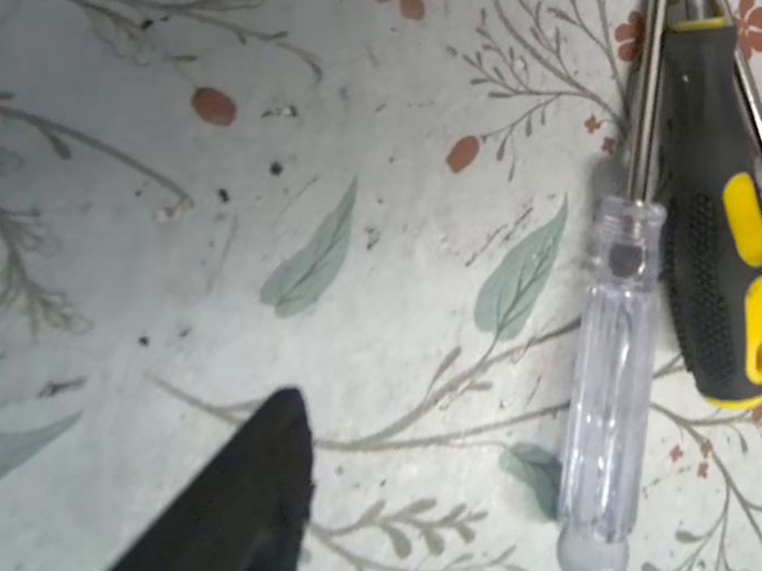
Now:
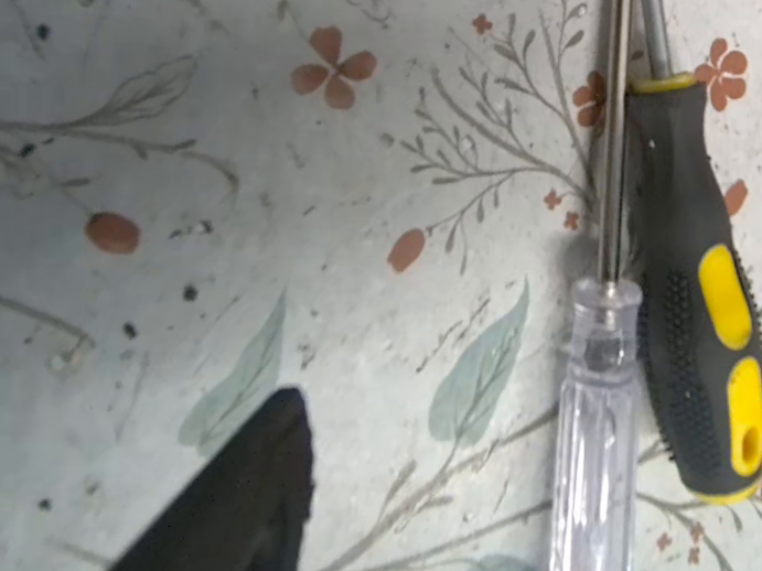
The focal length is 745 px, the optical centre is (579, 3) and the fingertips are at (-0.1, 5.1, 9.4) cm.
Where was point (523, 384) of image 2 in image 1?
[558, 290]
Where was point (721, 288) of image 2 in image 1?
[743, 210]
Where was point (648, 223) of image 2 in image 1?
[678, 150]
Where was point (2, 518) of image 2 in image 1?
[108, 348]
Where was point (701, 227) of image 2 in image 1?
[728, 155]
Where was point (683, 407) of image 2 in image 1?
[703, 317]
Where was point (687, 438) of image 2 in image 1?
[705, 345]
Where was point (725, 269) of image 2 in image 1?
[747, 194]
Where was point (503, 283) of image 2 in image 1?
[545, 195]
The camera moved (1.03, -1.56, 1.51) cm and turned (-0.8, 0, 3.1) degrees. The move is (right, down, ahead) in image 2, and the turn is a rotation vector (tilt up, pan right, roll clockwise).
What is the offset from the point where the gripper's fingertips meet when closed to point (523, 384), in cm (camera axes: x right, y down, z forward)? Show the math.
Match in image 1: (558, 290)
Lens distortion: small
Without the rotation = (558, 290) rotated by (0.8, 0, -3.1) degrees = (573, 279)
Disparity in y = 279 - 384 = -105 px
Pixels from centre = 279 - 3 = 276 px
Depth = (focal length * move down - pixels from centre * move ahead) / disparity = (745 * (-1.56) - 276 * 1.51) / (-105) = (-1162.2 - 416.76) / (-105) = -1578.96 / (-105) = 15.0 cm
Right of the camera: about -1.1 cm
Down from the camera: about 7.2 cm
From the fingertips = (right, down, depth) - fingertips = (-1.1, 7.2, 15.0) - (-0.1, 5.1, 9.4) = (-1.0, 2.1, 5.6) cm
Between the fingers? no
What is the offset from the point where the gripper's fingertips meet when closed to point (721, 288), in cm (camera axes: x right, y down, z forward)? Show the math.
Match in image 1: (743, 210)
Lens distortion: small
Without the rotation = (743, 210) rotated by (0.8, 0, -3.1) degrees = (753, 190)
Disparity in y = 190 - 288 = -98 px
Pixels from centre = 190 - 3 = 187 px
Depth = (focal length * move down - pixels from centre * move ahead) / disparity = (745 * (-1.56) - 187 * 1.51) / (-98) = (-1162.2 - 282.37) / (-98) = -1444.57 / (-98) = 14.7 cm
Right of the camera: about 2.8 cm
Down from the camera: about 5.3 cm
From the fingertips = (right, down, depth) - fingertips = (2.8, 5.3, 14.7) - (-0.1, 5.1, 9.4) = (2.9, 0.2, 5.3) cm
Between the fingers? no
